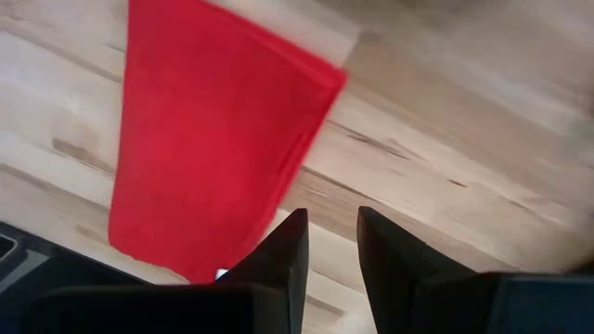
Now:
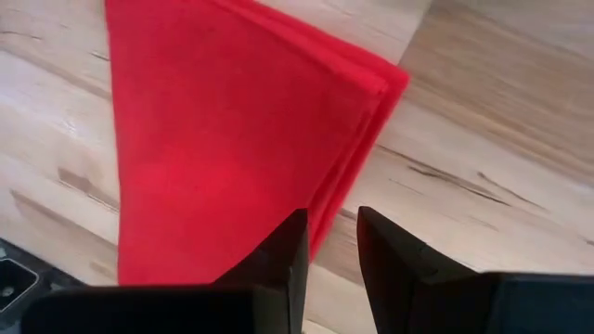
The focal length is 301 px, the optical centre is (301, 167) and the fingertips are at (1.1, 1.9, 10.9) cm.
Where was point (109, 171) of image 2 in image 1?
[108, 141]
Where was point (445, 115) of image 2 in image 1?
[368, 100]
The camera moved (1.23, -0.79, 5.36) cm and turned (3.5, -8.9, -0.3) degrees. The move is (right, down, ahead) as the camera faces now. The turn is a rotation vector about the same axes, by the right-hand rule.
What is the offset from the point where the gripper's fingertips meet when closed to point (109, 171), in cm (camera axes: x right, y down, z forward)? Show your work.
Match in image 1: (108, 141)
Lens distortion: small
Corrected for the turn = (108, 141) rotated by (-3.5, 8.9, 0.3) degrees = (169, 160)
Disparity in x = 169 - 109 = 60 px
Pixels from centre = 169 - 301 = -132 px
Depth = (focal length × move right - pixels from centre × move ahead) / disparity = (301 × 1.23 - (-132) × 5.36) / 60 = (370.23 - (-707.52)) / 60 = 1077.75 / 60 = 18.0 cm
Right of the camera ≈ -11.7 cm
Down from the camera ≈ 0.2 cm
Offset = (right, down, depth) - fingertips = (-11.7, 0.2, 18.0) - (1.1, 1.9, 10.9) = (-12.8, -1.7, 7.1) cm
Between the fingers? no
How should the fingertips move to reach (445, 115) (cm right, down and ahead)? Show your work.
Match in image 1: (368, 100)
Lens distortion: small
Corrected for the turn = (368, 100) rotated by (-3.5, 8.9, 0.3) degrees = (418, 117)
Disparity in x = 418 - 445 = -27 px
Pixels from centre = 418 - 301 = 117 px
Depth = (focal length × move right - pixels from centre × move ahead) / disparity = (301 × 1.23 - 117 × 5.36) / (-27) = (370.23 - 627.12) / (-27) = -256.89 / (-27) = 9.5 cm
Right of the camera = (x - centre x) × depth / focal length = (445 - 301) × 9.5 / 301 = 4.5 cm
Down from the camera = (y - centre y) × depth / focal length = (115 - 167) × 9.5 / 301 = -1.6 cm
Offset = (right, down, depth) - fingertips = (4.5, -1.6, 9.5) - (1.1, 1.9, 10.9) = (3.4, -3.5, -1.4) cm
Between the fingers? no
